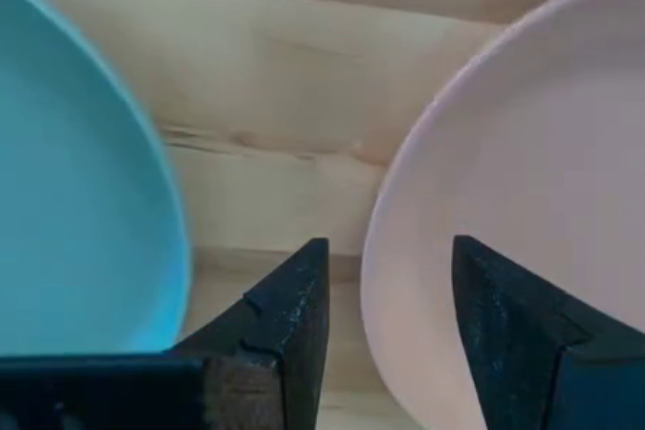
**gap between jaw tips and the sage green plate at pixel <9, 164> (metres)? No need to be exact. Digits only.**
0.13

